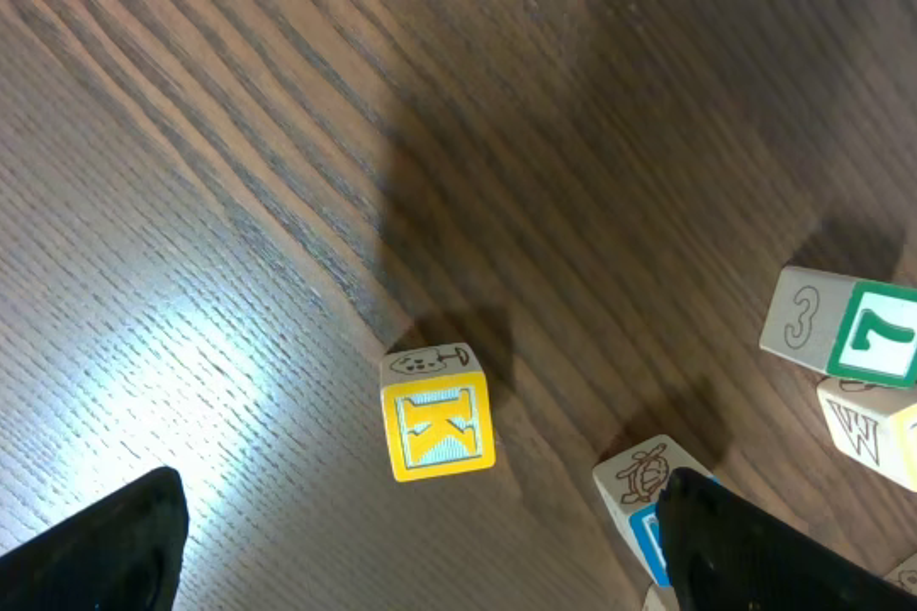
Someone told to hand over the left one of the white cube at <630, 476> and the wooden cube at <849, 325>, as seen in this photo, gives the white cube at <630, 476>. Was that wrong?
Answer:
no
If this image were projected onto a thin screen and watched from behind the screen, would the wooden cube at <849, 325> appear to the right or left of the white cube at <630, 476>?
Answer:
left
